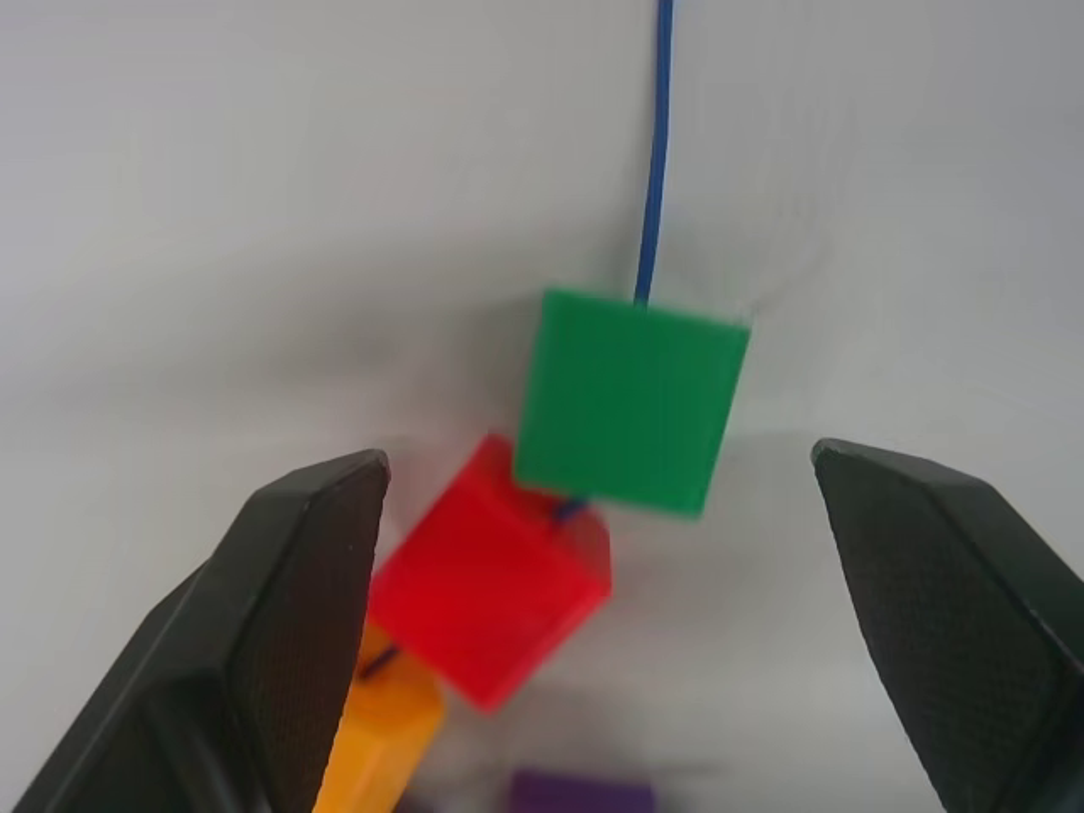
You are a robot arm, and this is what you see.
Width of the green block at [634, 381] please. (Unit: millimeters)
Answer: 29mm
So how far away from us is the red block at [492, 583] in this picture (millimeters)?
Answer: 107mm
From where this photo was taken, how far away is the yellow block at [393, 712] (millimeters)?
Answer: 125mm
